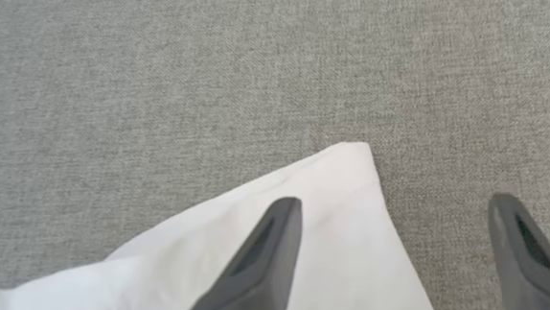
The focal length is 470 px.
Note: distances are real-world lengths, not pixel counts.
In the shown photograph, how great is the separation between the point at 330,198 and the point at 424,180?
0.03 meters

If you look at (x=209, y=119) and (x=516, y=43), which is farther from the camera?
(x=209, y=119)

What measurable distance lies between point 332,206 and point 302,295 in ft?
0.09

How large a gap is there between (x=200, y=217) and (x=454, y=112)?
84 millimetres

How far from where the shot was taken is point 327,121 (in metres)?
0.15

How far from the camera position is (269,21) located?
17.8cm

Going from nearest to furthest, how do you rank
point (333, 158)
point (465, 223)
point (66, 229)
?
point (465, 223)
point (333, 158)
point (66, 229)

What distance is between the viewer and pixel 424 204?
0.13m

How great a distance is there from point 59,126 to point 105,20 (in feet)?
0.15

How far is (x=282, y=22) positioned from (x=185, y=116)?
4.7cm

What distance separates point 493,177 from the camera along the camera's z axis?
0.413 ft

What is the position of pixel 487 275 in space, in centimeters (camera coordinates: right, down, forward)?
(5.6, 3.3, 11.6)

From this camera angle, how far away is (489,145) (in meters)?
0.13

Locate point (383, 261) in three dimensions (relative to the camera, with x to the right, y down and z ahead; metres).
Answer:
(0.029, 0.029, 0.126)

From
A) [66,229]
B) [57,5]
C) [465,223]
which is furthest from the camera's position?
[57,5]

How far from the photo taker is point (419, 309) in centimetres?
11.8

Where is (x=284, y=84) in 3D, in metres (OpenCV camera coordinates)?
(0.004, -0.023, 0.163)

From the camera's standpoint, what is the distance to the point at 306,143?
0.15 meters

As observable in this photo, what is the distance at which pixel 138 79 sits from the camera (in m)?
0.18

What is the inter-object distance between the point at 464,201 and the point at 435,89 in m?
0.04

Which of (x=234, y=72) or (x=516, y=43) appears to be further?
(x=234, y=72)

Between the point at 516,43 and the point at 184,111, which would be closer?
the point at 516,43

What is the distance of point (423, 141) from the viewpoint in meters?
0.14
